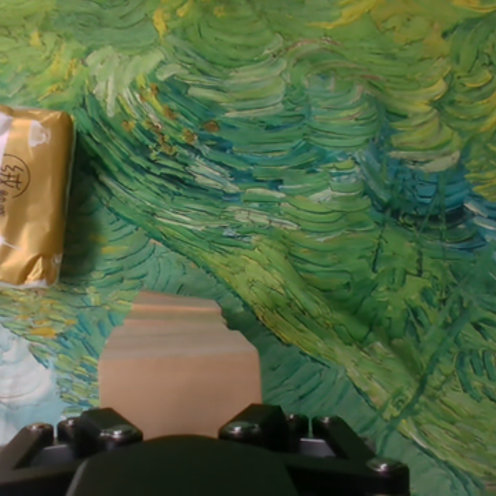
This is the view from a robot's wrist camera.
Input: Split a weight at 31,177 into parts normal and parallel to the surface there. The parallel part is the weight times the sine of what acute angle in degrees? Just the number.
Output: 13
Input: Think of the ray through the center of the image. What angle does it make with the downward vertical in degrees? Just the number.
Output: 8
